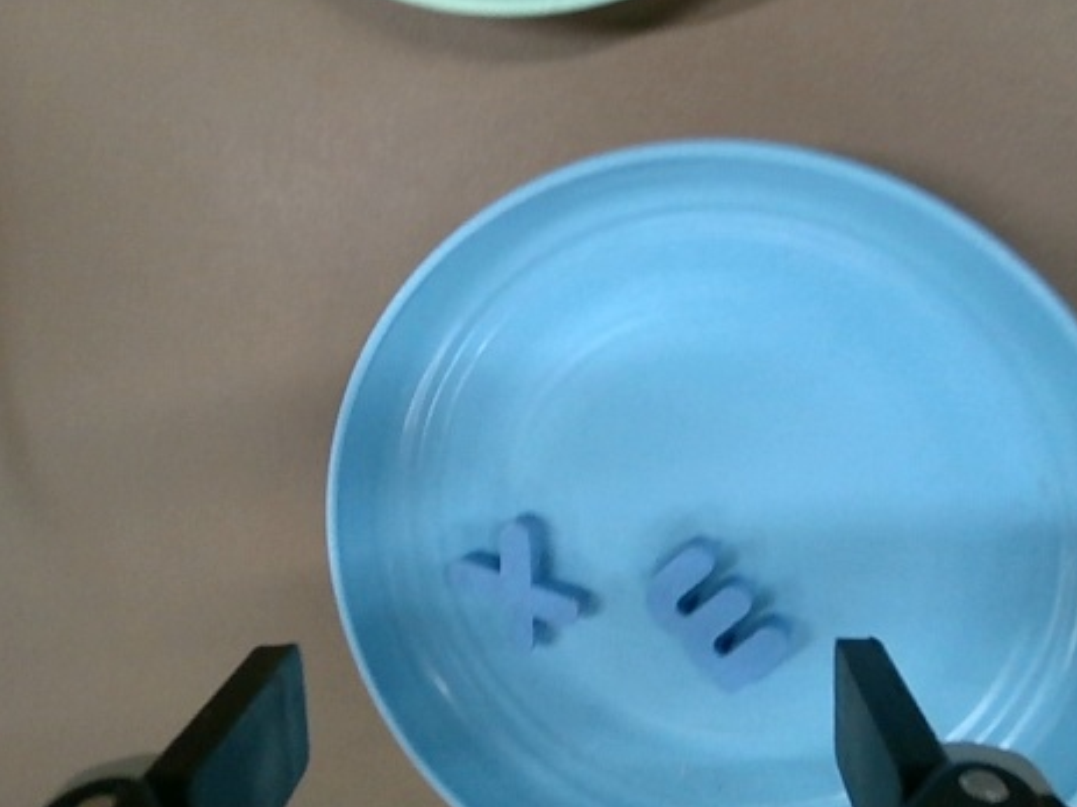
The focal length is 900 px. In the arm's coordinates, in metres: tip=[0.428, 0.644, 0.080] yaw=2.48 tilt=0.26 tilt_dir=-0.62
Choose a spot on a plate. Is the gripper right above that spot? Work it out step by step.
Plate: at (750, 347)
Spot straight below the gripper: (666, 514)
Error right in the image ≈ 0.021 m
Error up in the image ≈ 0.046 m
Image right, in the arm's axes = (cos(yaw), sin(yaw)) = (cos(2.48), sin(2.48)) = (-0.789, 0.614)
Image up, in the arm's axes = (-sin(yaw), cos(yaw)) = (-0.614, -0.789)
Move = error right × image right + error up × image up = 0.021 × (-0.789, 0.614) + 0.046 × (-0.614, -0.789) = (-0.045, -0.023) m
New position = tip + move = (0.428, 0.644) + (-0.045, -0.023) = (0.383, 0.621) m
Length of the move = √((-0.045)² + (-0.023)²) = 0.051 m
Lined up (within 0.02 m)? 0.051 ≥ 0.02, so no
